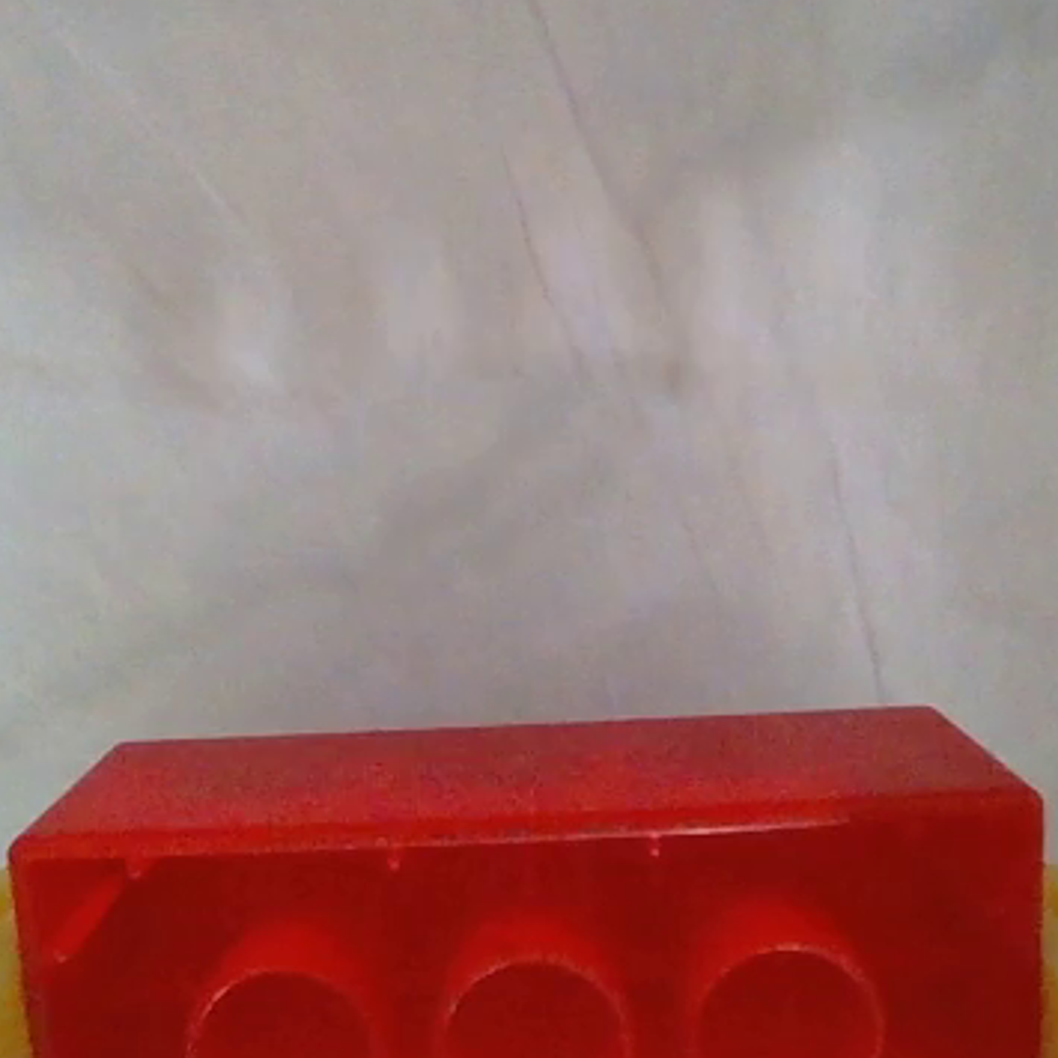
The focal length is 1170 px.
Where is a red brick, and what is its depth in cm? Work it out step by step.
Position in the image: (531, 943)
Edges: (19, 950), (1041, 950)
Apparent size = 1041 - 19 = 1022 px
Real size ≈ 6.4 cm
Depth = focal length * real size / apparent size = 1170 * 6.4 / 1022 = 7.3 cm
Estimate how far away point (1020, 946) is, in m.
0.074
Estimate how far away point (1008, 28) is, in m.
0.117
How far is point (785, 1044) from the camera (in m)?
0.072
